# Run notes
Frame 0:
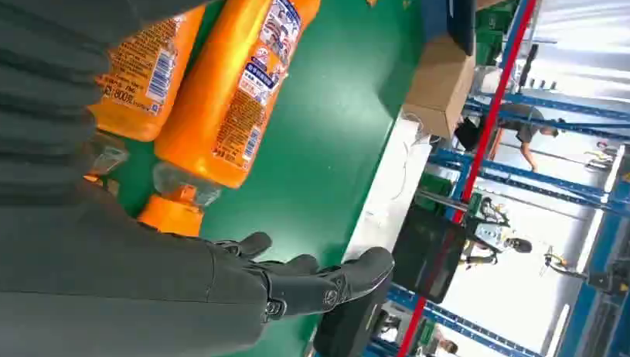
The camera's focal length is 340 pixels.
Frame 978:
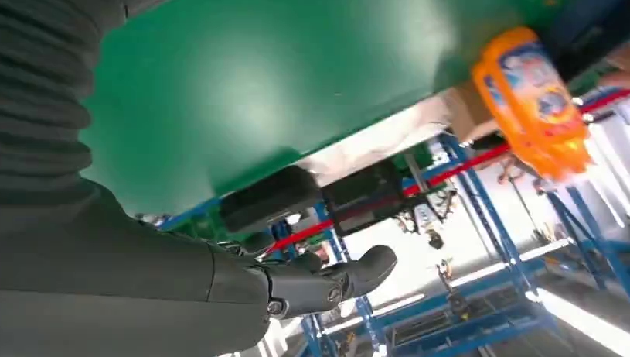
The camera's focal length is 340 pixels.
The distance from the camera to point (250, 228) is 36.7 inches.
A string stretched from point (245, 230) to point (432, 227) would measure 134.4 inches.
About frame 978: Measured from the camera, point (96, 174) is 18.4 inches away.
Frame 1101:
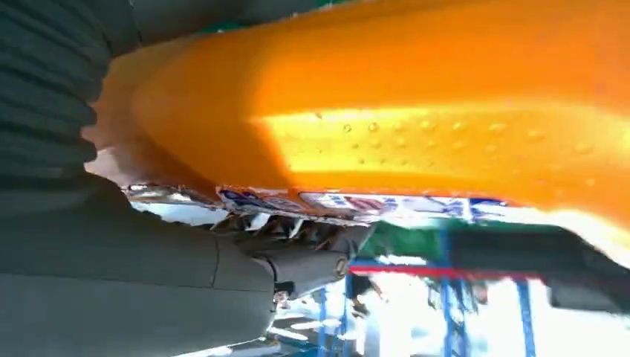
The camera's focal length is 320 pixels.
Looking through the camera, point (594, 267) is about 23.0 inches away.
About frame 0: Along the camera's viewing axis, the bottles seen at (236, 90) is 11.2 inches out.
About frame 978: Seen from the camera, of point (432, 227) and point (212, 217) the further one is point (432, 227).
